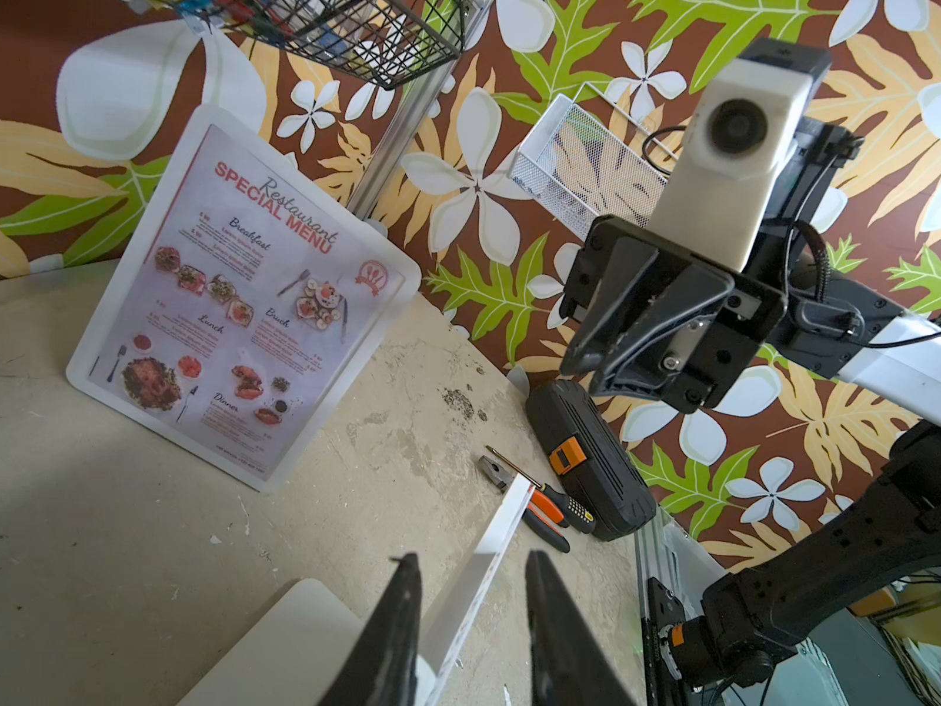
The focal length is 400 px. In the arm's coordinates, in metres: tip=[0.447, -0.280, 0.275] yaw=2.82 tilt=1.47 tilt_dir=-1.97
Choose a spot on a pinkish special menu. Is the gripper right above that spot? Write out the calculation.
Pinkish special menu: at (256, 297)
Going straight down, the gripper lands: below the image
Offset right in the image ≈ -0.107 m
Offset up in the image ≈ 0.201 m
Image right, in the arm's axes = (cos(yaw), sin(yaw)) = (cos(2.82), sin(2.82)) = (-0.949, 0.316)
Image up, in the arm's axes = (-sin(yaw), cos(yaw)) = (-0.316, -0.949)
Move = offset right × image right + offset up × image up = -0.107 × (-0.949, 0.316) + 0.201 × (-0.316, -0.949) = (0.038, -0.225) m
New position = tip + move = (0.447, -0.280) + (0.038, -0.225) = (0.485, -0.505) m
Distance to move = √(0.038² + (-0.225)²) = 0.228 m
Lined up (within 0.02 m)? 0.228 ≥ 0.02, so no
